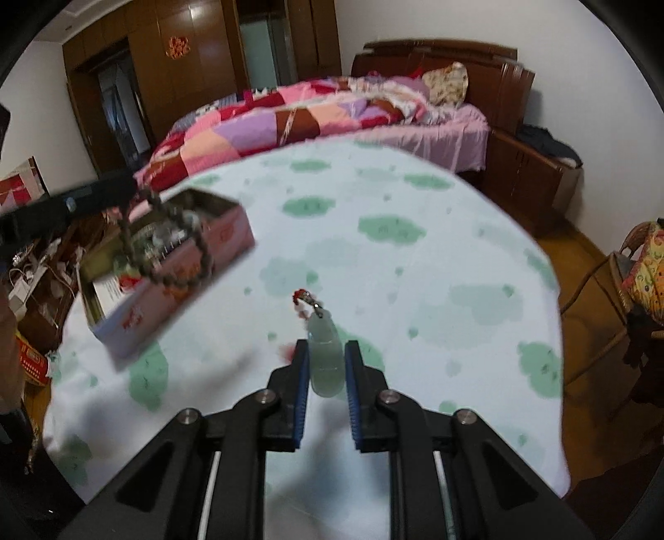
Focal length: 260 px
### Estimate depth: pixel (214, 380). Give it in cm. Leave out the unit.
16.5

### Is the distance from the camera to pixel (350, 361) greater than the distance to pixel (225, 187)? (Y/N)
N

### distance from pixel (214, 380) to pixel (128, 327) in cm? Leave out the unit.
9.8

### How much distance lies between pixel (225, 187) and pixel (389, 334), point to point in cm? Leave out the unit.
34.0

### Pixel (162, 174) from pixel (411, 366), distance in cm? Leave out the unit.
101.7

### In this picture, how far from the camera is pixel (162, 174) in cm? Leave out the unit.
76.0

### How far off is pixel (411, 366) from whoever took this picture in cm? Leave out the unit.
15.5

### What distance is pixel (128, 327) from the camera at in cm? Leave out the unit.
17.4

